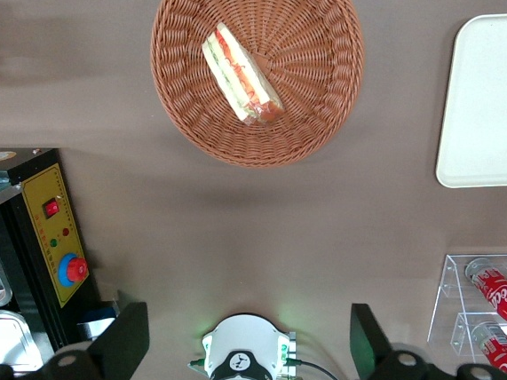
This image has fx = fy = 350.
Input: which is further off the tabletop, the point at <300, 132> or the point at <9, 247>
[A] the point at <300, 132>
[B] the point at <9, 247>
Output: [B] the point at <9, 247>
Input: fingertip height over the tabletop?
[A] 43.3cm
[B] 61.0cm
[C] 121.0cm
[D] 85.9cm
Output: [A] 43.3cm
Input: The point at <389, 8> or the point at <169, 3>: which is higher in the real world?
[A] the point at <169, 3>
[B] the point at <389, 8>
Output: [A] the point at <169, 3>
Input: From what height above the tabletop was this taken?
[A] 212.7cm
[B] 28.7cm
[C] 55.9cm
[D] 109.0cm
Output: [C] 55.9cm
